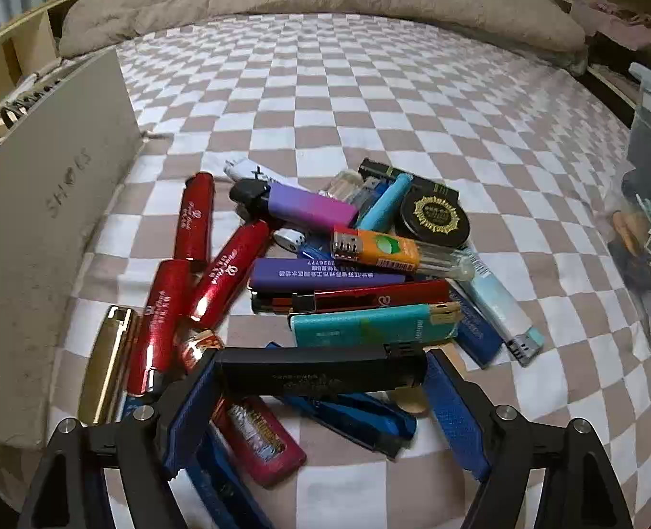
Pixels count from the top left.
What is the true 3D distance from the point at (483,272) to the black lighter at (322,368)?
12 centimeters

What margin of depth does the point at (457,281) have over the point at (221,470)?
7 centimeters

Which one is closer up, the point at (310,369) or the point at (227,31)?
the point at (310,369)

